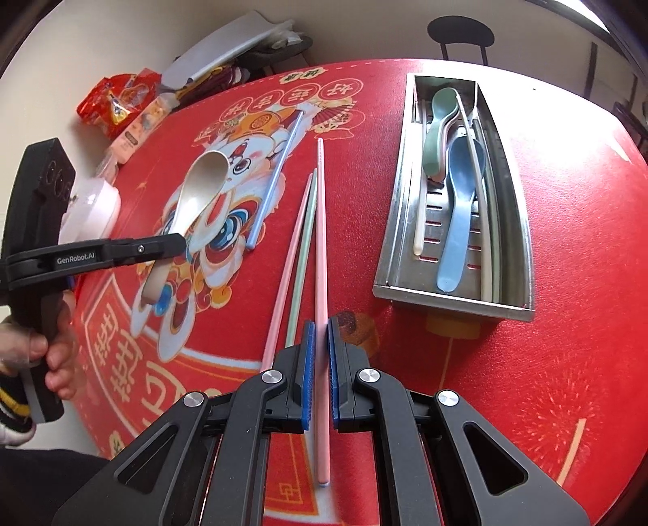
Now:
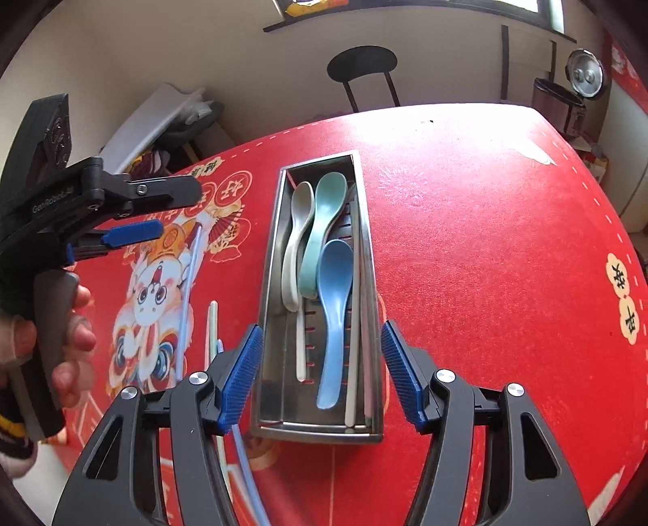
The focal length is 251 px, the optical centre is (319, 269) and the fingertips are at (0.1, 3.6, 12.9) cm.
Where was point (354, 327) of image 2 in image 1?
[494, 212]
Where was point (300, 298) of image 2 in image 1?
[439, 175]
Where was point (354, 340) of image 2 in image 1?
[493, 224]
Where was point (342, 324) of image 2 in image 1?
[469, 210]
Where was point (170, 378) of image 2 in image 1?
[236, 248]
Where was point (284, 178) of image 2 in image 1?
[413, 82]
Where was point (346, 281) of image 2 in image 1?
[476, 174]
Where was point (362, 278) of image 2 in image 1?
[494, 174]
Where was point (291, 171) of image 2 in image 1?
[418, 79]
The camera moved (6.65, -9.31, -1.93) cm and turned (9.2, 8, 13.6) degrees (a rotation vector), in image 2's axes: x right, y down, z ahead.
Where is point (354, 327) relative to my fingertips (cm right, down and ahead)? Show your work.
In image 1: (494, 212)
Lens distortion: too large to triangulate
Depth by eye: about 20.2 cm
Right of the camera: about 2.9 cm
Down from the camera: about 4.9 cm
From the fingertips = (right, down, depth) - fingertips = (2.9, 4.9, 20.2) - (0.1, 3.6, 12.9) = (2.8, 1.3, 7.3) cm
Between the fingers? no
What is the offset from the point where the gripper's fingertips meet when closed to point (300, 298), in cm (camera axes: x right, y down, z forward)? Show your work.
In image 1: (439, 175)
Lens distortion: too large to triangulate
Depth by eye: about 23.5 cm
Right of the camera = (x - centre x) * depth / focal length = (300 - 319) * 23.5 / 251 = -1.8 cm
Down from the camera = (y - centre y) * depth / focal length = (298 - 269) * 23.5 / 251 = 2.7 cm
From the fingertips = (right, down, depth) - fingertips = (-1.8, 2.7, 23.5) - (0.1, 3.6, 12.9) = (-1.9, -0.9, 10.6) cm
Between the fingers? no
